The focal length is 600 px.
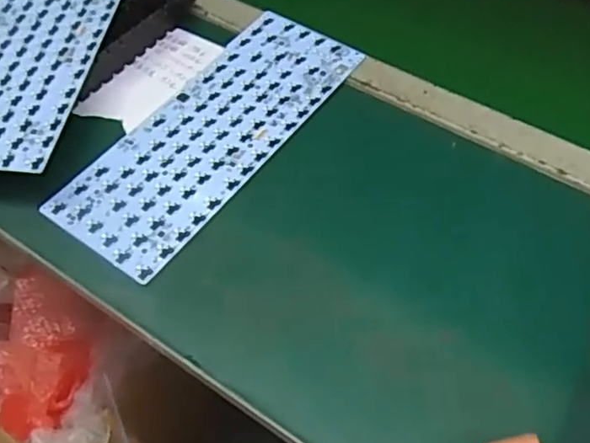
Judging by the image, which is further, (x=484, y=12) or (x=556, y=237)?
(x=484, y=12)

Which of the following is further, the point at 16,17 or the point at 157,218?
the point at 16,17

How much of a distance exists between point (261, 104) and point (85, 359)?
17.14 inches

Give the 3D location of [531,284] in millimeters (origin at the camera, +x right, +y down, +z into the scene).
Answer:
(189, 50, 477)

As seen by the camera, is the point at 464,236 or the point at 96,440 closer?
the point at 464,236

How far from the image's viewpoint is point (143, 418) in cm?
83.3

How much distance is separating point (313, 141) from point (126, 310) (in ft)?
0.71

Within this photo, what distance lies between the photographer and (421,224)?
514 mm

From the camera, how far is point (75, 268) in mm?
460

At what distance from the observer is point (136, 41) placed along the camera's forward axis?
1.947ft

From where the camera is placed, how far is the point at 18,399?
2.544 feet

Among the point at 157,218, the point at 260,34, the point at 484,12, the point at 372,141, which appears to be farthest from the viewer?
the point at 484,12

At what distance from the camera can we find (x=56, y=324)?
847mm

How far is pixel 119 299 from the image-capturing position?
0.44 metres

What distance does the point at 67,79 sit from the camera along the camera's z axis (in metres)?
0.53

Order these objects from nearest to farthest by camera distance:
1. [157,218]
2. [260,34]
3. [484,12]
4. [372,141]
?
[157,218], [372,141], [260,34], [484,12]

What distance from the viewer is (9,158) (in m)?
0.48

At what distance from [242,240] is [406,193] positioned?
0.499 feet

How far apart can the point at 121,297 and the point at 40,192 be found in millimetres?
123

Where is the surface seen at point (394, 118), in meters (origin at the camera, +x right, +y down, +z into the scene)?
(0.091, -0.094, 0.546)

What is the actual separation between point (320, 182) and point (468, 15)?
321 millimetres

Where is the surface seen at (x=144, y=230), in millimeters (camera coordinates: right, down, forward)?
(-120, 7, 475)

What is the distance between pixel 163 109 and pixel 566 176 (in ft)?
1.18
